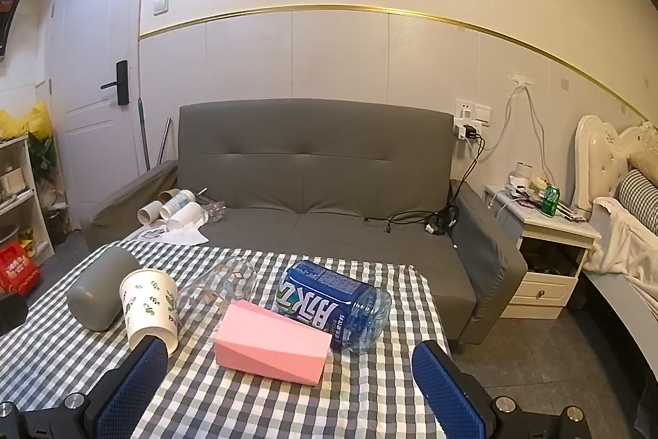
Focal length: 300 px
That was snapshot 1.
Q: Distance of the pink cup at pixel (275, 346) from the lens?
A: 241 mm
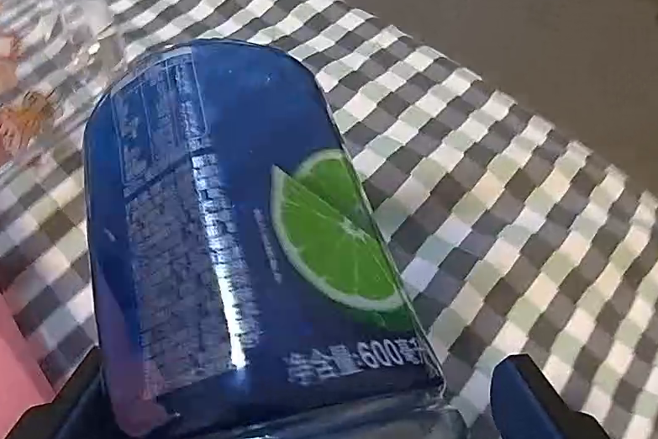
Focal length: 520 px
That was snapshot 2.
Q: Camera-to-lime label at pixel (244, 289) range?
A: 82 mm
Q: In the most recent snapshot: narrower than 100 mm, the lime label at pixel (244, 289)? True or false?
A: true
